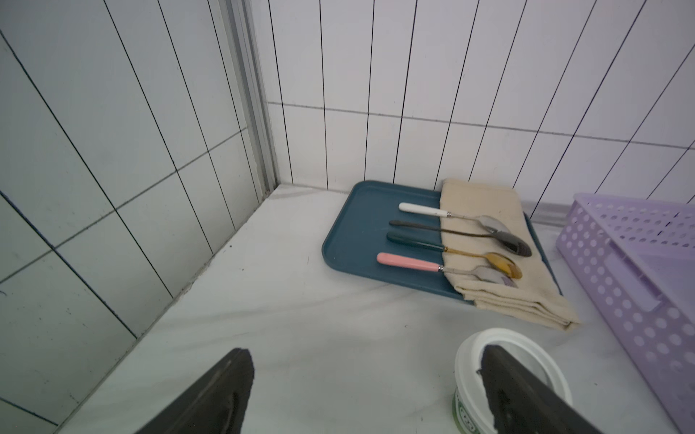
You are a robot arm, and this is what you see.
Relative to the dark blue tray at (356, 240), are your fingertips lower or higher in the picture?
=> lower
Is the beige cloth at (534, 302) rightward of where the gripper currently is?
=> yes
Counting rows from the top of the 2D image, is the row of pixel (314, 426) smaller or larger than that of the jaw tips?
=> larger
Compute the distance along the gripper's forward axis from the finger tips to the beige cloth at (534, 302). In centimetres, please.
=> 12.7cm
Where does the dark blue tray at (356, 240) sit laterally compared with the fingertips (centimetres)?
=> left by 0.2cm
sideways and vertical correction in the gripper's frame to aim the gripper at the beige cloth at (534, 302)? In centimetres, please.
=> right by 18.4cm; down by 10.0cm
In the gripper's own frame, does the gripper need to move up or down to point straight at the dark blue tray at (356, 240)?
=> down
